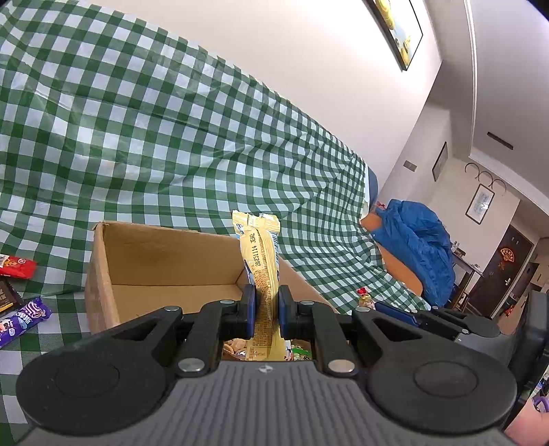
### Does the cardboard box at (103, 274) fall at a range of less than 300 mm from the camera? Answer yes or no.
Yes.

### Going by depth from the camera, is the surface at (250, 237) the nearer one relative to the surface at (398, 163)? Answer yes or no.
Yes.

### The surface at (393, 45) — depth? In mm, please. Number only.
1082

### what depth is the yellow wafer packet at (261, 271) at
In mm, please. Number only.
142

